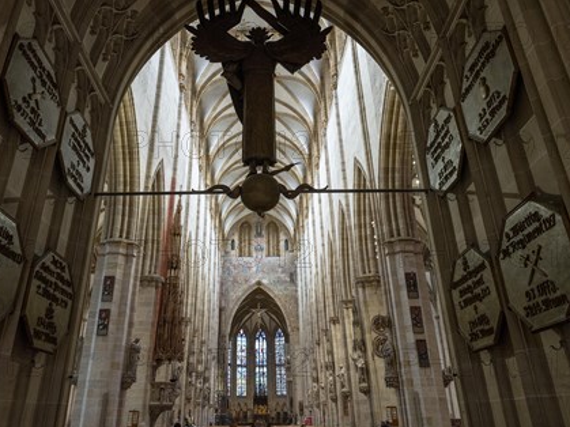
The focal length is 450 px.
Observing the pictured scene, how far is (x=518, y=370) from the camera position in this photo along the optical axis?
3.86 metres

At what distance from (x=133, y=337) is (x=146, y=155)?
19.3 feet

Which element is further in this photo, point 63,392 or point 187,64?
point 187,64

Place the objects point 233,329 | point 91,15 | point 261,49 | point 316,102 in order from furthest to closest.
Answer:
point 233,329, point 316,102, point 91,15, point 261,49

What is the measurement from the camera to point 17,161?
407 cm

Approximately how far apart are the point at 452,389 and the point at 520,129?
26116 mm

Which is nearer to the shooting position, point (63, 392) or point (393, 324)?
point (63, 392)

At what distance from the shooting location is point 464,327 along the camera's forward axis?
4.71 meters

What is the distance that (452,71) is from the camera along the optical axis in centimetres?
512

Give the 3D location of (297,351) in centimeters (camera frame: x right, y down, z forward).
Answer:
(99, 1173, 3817)

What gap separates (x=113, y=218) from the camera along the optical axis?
43.1 feet

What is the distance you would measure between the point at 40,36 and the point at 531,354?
216 inches

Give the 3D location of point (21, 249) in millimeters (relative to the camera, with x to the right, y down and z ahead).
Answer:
(-2343, 321, 3855)

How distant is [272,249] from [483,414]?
37324 millimetres

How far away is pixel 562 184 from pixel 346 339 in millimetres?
17175

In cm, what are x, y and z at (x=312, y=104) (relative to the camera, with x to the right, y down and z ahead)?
(153, -629, 2600)

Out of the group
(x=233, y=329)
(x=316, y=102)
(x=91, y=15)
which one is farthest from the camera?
(x=233, y=329)

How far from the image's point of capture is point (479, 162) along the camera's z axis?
453 centimetres

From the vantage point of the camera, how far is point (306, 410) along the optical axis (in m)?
35.3

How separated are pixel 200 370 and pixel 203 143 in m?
14.0

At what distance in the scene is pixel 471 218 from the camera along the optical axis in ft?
16.0

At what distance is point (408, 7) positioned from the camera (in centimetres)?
609

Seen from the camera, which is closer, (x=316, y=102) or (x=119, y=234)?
(x=119, y=234)
